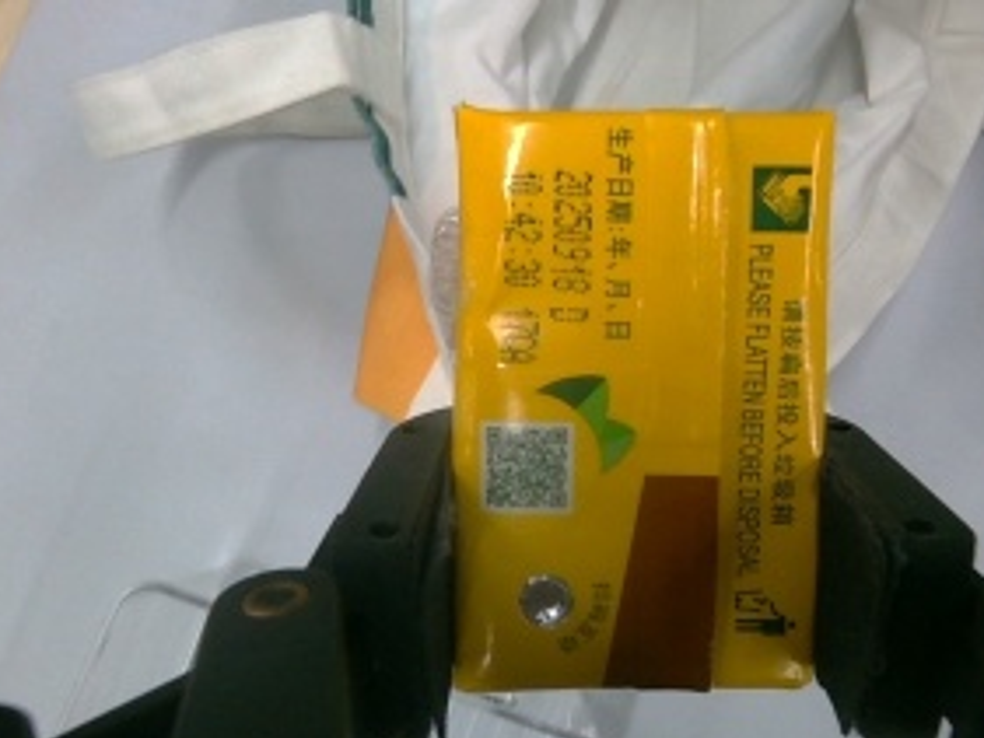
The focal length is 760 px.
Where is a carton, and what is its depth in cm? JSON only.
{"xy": [639, 421], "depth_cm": 8.5}
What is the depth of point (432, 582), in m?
0.079
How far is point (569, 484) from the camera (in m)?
0.086
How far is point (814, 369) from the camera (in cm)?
8.6
